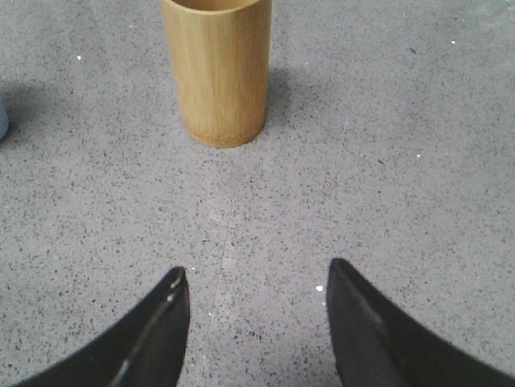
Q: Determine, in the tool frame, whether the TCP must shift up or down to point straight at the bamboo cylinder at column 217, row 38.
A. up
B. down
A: A
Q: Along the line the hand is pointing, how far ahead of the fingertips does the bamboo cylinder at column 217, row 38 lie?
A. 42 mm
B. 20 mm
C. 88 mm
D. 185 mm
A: D
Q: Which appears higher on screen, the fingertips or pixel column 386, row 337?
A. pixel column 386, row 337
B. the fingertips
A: B
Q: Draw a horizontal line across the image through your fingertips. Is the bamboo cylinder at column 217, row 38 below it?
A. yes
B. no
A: B
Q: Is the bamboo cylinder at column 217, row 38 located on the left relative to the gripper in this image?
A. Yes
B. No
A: A
